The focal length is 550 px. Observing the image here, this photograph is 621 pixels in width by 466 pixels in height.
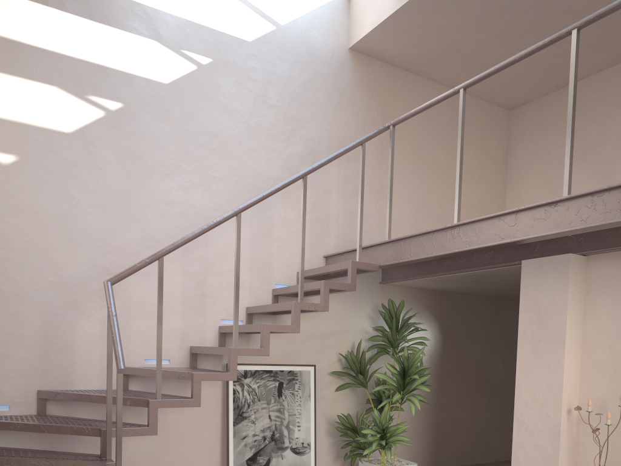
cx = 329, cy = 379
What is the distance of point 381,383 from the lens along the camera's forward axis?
5.39 m

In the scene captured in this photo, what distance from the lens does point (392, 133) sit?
4500mm

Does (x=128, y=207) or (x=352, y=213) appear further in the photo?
(x=352, y=213)

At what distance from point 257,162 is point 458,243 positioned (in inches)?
84.1

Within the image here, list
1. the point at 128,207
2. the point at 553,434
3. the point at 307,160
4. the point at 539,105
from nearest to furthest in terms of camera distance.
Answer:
the point at 553,434 → the point at 128,207 → the point at 307,160 → the point at 539,105

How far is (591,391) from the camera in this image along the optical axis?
3.77 meters

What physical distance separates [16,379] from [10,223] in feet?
3.70

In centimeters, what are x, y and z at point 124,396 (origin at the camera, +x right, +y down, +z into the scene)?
(-143, 12, 384)

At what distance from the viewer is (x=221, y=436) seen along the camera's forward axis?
492cm

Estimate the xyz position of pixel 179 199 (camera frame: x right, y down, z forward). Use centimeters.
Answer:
(-125, -150, 459)

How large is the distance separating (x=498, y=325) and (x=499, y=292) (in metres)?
0.68

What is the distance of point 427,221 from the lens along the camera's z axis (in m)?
6.03

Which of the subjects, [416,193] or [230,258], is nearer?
[230,258]

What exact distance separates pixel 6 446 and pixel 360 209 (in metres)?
3.25

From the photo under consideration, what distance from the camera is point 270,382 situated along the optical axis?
501 cm

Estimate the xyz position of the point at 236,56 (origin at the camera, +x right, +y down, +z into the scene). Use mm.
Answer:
(-802, -2807, 4776)

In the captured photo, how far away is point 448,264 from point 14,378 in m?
3.64

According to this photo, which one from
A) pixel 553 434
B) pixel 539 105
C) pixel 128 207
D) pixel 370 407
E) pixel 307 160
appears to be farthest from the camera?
pixel 539 105

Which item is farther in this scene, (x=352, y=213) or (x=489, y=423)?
(x=489, y=423)

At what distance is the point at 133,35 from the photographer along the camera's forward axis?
14.2 feet

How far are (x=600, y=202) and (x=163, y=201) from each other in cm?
327

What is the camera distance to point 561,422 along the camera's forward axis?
3766mm

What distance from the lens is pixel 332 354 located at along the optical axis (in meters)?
5.49
